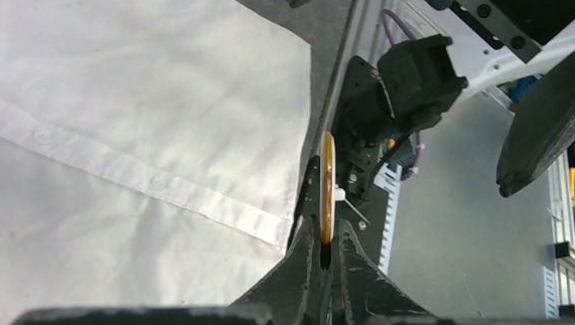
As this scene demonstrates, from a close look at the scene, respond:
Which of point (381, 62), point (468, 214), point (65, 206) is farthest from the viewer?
point (468, 214)

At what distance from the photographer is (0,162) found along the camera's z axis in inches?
12.84

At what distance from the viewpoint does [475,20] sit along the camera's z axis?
187 mm

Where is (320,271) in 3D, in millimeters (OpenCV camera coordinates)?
(8, 25, 101)

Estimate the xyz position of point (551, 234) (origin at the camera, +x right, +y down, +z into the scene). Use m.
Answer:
(0.470, 0.129, 0.724)

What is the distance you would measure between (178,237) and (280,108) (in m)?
0.186

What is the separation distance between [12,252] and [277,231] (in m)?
0.207

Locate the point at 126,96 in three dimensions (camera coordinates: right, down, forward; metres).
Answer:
(-0.138, -0.057, 0.395)

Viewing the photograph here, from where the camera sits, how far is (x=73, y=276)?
325mm

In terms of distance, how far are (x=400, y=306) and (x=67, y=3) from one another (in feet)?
1.363

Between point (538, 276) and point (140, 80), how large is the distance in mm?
641

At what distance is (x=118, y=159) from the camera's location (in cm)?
37.0

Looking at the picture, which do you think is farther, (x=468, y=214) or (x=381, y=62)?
(x=468, y=214)

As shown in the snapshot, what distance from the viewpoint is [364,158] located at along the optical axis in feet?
1.659

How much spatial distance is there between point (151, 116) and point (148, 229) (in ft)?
0.338

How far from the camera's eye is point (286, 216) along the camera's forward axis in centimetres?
43.7

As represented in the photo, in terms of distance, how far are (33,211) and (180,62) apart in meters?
0.187

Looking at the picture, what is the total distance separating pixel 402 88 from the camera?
16.31 inches

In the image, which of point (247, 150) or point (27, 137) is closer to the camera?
point (27, 137)

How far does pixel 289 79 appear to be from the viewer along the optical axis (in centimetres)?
50.5

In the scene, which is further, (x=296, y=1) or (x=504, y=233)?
(x=504, y=233)

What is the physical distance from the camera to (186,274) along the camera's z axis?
362mm

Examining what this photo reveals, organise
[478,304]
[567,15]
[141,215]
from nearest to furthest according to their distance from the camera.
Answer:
1. [567,15]
2. [141,215]
3. [478,304]
